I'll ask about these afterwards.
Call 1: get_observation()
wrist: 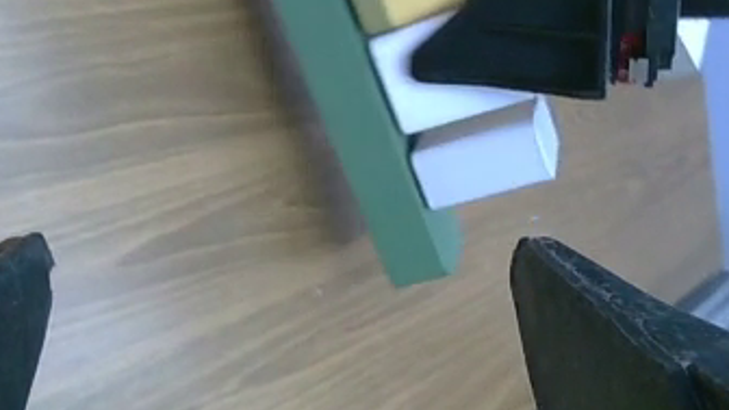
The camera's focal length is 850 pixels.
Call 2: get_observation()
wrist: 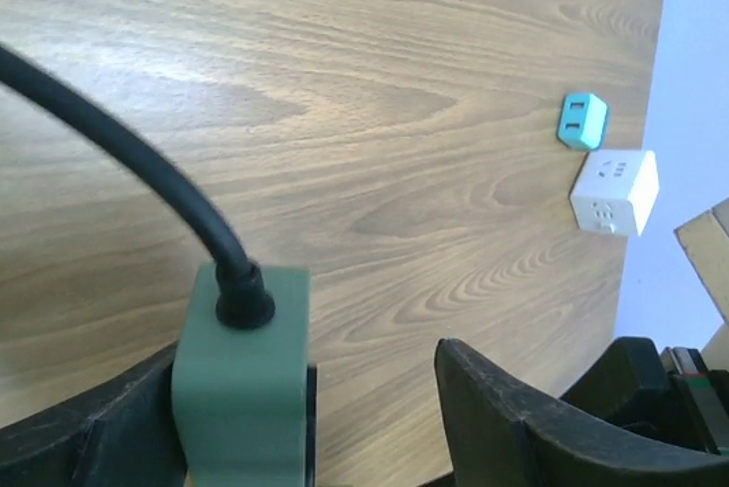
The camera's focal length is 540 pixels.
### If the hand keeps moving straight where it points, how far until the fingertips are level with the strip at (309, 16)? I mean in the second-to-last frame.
18.5 cm

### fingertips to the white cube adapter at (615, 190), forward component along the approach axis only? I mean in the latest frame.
29.8 cm

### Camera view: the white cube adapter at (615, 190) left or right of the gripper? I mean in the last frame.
right

